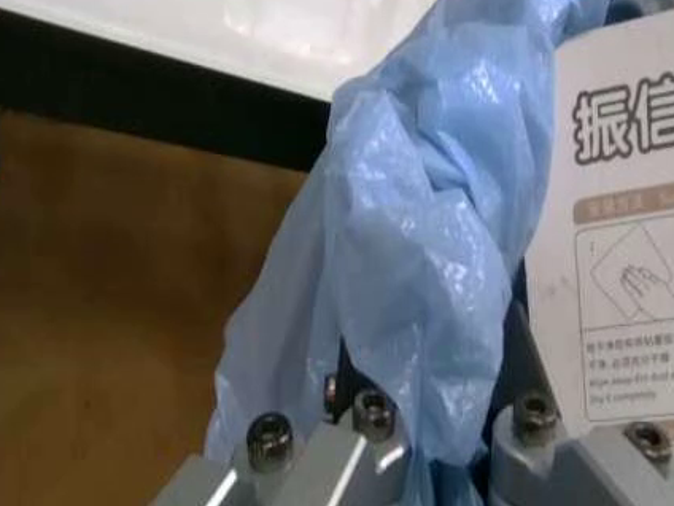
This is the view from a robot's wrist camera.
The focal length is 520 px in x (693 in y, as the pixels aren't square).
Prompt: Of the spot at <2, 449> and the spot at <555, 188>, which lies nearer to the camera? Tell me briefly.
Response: The spot at <555, 188> sits closer.

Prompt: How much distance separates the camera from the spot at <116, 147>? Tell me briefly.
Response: It's 1.258 metres away.

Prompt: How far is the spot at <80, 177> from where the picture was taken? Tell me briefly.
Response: I'd estimate 1.170 metres.

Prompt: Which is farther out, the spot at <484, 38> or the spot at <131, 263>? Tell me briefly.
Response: The spot at <131, 263> is the farther one.

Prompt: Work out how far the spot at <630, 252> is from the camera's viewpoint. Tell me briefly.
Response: 0.108 metres, roughly.

